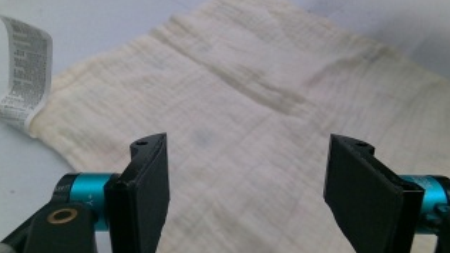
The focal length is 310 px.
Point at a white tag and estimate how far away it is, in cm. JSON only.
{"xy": [14, 105], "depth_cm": 21.6}
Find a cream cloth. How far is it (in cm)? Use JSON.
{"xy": [248, 78], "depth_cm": 26.8}
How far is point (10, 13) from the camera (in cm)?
28.9
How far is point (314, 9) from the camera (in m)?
0.354
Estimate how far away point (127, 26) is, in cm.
29.6
